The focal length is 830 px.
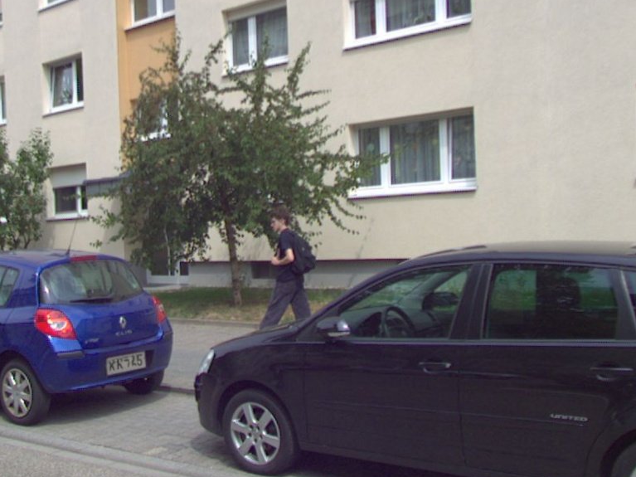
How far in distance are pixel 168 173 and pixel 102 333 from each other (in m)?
5.88

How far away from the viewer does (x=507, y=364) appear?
4584mm

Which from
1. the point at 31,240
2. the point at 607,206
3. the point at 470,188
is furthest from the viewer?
the point at 31,240

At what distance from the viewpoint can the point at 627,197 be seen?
530 inches

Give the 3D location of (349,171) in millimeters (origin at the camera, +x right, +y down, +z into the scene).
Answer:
(467, -1092, 14161)

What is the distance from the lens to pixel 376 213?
15.8 metres

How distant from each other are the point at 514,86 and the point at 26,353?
1001cm

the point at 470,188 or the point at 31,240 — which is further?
the point at 31,240

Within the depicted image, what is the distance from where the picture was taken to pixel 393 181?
1599 centimetres

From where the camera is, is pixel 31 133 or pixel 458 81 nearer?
pixel 458 81

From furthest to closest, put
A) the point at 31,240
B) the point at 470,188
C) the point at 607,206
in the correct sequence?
the point at 31,240 > the point at 470,188 > the point at 607,206

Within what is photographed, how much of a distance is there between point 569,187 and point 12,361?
32.0ft

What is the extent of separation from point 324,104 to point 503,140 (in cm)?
308

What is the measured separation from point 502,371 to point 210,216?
32.8 feet

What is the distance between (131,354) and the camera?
7.26m

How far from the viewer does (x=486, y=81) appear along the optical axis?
14579 mm

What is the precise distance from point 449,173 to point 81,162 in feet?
32.2

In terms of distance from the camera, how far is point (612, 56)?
13513mm

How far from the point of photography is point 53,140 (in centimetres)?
2114

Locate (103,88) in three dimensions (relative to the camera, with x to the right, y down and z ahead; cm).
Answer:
(-532, -364, 2000)

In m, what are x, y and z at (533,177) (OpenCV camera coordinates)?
(3.35, -0.94, 14.19)

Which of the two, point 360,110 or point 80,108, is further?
point 80,108

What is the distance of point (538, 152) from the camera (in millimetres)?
14152
